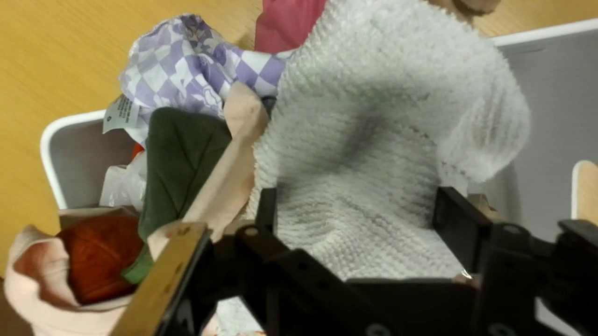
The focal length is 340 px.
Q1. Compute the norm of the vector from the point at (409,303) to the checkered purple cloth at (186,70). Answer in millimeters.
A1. Around 175 millimeters.

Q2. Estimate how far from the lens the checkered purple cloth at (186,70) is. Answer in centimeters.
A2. Somewhere near 20.2 centimeters.

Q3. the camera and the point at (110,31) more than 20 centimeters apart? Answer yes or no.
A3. Yes.

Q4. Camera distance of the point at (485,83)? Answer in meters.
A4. Approximately 0.150 meters.

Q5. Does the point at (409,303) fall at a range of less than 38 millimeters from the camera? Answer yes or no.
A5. No.

